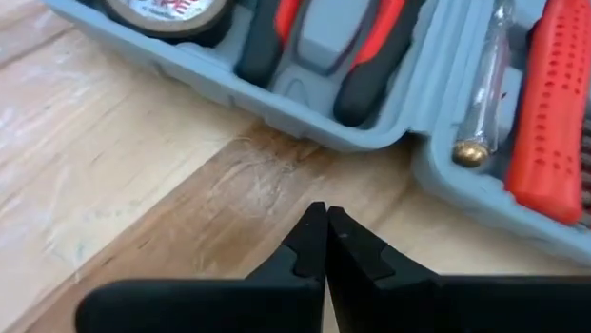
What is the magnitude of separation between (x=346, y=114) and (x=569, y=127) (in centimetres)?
7.9

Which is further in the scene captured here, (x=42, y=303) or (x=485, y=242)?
(x=485, y=242)

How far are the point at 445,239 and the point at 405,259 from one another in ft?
0.213

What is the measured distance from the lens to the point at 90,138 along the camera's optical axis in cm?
10.6

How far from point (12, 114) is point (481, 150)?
15.8 cm

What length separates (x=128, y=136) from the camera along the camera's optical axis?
10.8cm

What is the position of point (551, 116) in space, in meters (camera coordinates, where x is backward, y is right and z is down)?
(-0.108, 0.091, -0.018)

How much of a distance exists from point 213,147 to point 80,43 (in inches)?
2.45

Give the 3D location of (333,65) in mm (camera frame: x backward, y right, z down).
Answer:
(-111, 14, -36)

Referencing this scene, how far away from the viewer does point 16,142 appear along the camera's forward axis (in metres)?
0.102

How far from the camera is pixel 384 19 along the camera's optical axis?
4.30 inches

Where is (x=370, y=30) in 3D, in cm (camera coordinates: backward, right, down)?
(-11.1, 2.7, -4.9)

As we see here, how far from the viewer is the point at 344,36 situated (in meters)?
0.109

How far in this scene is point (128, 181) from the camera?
105 millimetres

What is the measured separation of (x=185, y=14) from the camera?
10.0cm

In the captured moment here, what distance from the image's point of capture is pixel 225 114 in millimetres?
116

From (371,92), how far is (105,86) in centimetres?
9.5

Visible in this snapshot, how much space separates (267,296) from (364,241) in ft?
0.148

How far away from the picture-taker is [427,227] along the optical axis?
120mm
